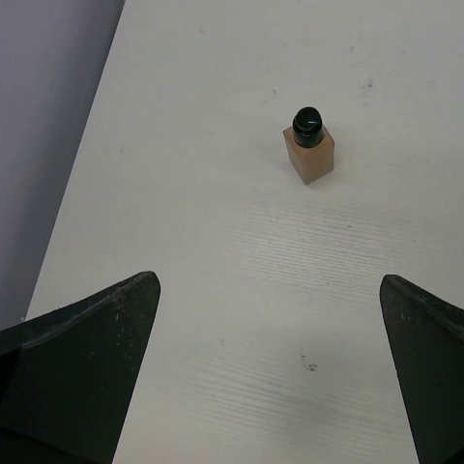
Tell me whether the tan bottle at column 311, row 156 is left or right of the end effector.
right
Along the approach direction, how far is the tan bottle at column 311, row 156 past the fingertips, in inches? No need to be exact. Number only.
6
